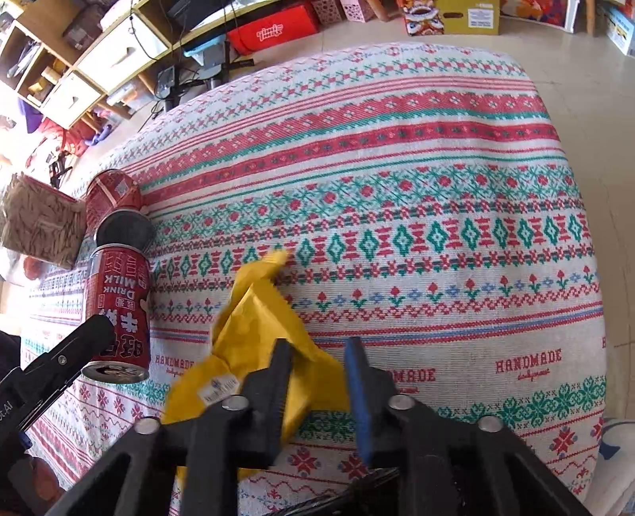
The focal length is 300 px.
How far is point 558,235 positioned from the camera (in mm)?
123

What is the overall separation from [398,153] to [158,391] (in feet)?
0.725

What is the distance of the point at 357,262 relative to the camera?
150mm

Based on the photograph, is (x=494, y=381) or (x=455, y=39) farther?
(x=455, y=39)

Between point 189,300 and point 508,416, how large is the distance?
19.7 cm

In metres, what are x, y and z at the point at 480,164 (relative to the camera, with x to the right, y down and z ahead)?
(0.093, -0.060, 0.145)

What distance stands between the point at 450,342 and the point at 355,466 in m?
0.077

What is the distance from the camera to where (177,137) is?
240 millimetres

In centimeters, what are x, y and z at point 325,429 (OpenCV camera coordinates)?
(0.3, 8.1, 13.4)

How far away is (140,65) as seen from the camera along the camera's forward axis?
0.705 m

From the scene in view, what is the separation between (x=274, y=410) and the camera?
0.066m

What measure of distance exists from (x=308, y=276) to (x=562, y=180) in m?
0.166

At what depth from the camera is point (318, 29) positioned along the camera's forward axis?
0.727 m

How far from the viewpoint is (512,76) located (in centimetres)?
15.4

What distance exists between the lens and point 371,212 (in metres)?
0.156

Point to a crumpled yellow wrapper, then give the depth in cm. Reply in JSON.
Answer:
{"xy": [254, 325], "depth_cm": 11.2}

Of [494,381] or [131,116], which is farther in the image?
[131,116]
